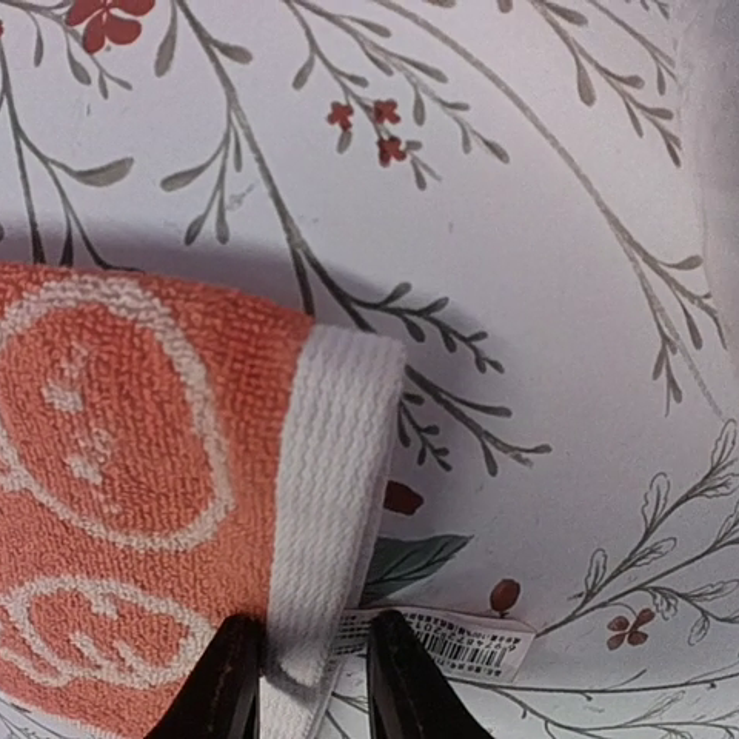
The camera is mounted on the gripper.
When the towel at 73,468 is moved to the barcode label at 465,645, does it go right or left in the photo? -> Right.
When the towel at 73,468 is moved to the barcode label at 465,645, is the motion up or down in the image? -> Down.
